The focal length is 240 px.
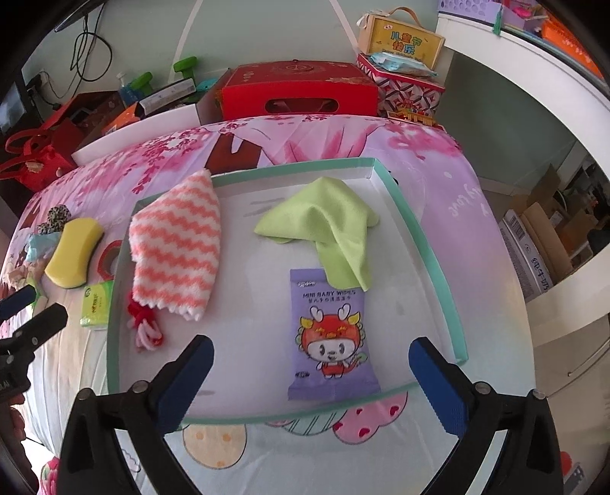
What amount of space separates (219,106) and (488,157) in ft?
3.663

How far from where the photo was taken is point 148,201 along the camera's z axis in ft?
0.723

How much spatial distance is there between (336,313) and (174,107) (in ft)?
1.883

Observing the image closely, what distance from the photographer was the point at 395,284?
0.652 ft

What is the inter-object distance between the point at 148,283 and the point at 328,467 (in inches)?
8.17

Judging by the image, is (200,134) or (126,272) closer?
(126,272)

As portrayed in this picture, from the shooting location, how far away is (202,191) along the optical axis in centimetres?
20.2

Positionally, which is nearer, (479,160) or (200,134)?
(200,134)

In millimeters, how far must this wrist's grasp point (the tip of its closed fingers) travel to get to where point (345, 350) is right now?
41

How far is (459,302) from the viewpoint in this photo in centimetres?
19.3

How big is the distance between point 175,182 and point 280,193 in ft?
0.516

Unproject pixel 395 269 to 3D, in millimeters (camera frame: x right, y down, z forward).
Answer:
(80, 0, 206)

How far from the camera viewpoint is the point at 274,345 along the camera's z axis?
0.576 ft

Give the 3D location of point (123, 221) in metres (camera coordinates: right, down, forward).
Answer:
(-0.251, -0.064, 0.239)

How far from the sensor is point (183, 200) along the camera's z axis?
188mm

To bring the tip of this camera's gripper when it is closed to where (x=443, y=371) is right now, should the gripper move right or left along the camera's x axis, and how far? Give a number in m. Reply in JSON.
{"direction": "right", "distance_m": 0.051}

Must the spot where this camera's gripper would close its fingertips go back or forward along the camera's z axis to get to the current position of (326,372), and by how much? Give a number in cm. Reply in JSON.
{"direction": "forward", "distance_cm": 2.0}

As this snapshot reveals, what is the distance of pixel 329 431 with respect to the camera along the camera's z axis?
14.5 centimetres

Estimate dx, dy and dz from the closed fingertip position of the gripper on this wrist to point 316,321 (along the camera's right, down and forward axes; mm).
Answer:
(4, 2, 40)

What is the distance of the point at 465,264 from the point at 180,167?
394mm

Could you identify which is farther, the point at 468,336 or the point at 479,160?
the point at 479,160

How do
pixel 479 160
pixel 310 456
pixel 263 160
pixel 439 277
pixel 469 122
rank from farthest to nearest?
pixel 479 160 > pixel 469 122 > pixel 263 160 > pixel 439 277 > pixel 310 456

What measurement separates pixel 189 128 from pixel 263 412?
492 mm

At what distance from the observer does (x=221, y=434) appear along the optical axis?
14.0cm

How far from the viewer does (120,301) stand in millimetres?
171

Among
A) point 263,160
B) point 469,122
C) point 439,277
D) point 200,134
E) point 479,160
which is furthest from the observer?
point 479,160

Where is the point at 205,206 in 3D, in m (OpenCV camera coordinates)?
(-0.098, -0.059, 0.201)
